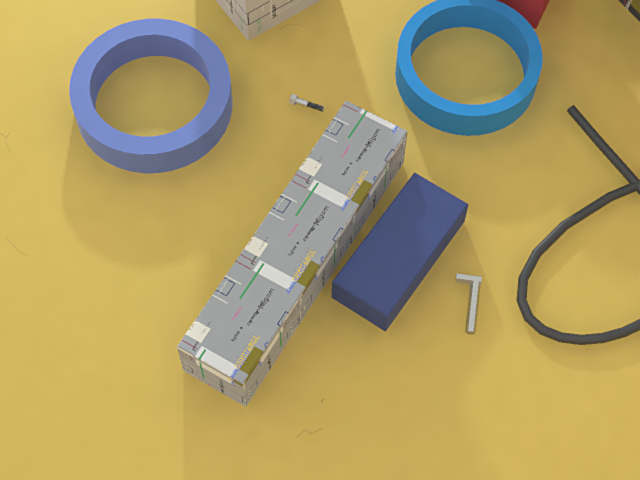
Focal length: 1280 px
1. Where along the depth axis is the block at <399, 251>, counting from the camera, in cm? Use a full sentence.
By my estimate, the block at <399, 251> is 75.2 cm from the camera.
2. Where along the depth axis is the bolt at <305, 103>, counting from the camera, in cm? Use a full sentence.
By my estimate, the bolt at <305, 103> is 82.0 cm from the camera.
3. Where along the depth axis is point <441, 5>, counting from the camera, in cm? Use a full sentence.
By my estimate, point <441, 5> is 83.1 cm from the camera.
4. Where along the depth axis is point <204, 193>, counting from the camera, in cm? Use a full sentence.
By my estimate, point <204, 193> is 79.6 cm from the camera.
